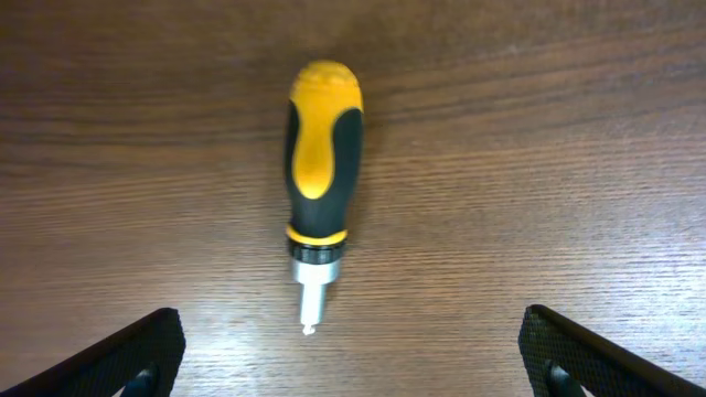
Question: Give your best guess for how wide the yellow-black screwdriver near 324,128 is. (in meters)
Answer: 0.022

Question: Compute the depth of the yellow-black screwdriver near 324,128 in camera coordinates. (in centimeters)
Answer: 12.2

